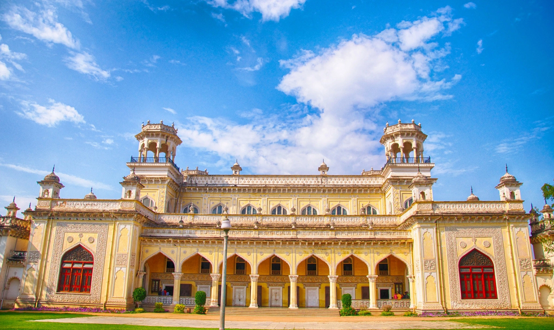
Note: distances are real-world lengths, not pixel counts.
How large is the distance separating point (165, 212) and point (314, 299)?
48.5 feet

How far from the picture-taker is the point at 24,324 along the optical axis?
19688 millimetres

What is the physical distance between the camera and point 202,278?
107 ft

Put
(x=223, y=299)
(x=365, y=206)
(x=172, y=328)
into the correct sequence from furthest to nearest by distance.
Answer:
(x=365, y=206) → (x=172, y=328) → (x=223, y=299)

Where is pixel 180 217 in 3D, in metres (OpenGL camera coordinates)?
(-8.10, -4.40, -33.81)

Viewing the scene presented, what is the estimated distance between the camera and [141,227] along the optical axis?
31.2 m

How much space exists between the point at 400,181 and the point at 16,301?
103 feet

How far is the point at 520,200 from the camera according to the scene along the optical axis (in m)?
29.2

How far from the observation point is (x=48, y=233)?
30.0 metres

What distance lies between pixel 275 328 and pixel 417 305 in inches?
508

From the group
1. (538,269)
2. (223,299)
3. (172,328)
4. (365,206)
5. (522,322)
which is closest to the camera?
(223,299)

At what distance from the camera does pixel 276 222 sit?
33250 mm

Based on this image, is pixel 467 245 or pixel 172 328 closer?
pixel 172 328

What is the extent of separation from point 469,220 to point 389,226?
643 cm

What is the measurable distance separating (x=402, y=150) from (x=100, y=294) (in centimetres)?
2820

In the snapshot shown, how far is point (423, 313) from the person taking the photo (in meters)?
27.1

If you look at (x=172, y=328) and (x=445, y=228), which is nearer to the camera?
(x=172, y=328)

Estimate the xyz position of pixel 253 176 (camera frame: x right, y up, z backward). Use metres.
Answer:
(-2.28, -1.08, -39.03)

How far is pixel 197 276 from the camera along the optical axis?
32656mm

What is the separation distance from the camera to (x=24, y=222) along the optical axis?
32938 mm

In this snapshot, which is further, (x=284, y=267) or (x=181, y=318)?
(x=284, y=267)

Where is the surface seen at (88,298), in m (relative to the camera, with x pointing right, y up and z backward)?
(-13.26, -9.42, -28.38)

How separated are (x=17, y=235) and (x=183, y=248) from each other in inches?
532
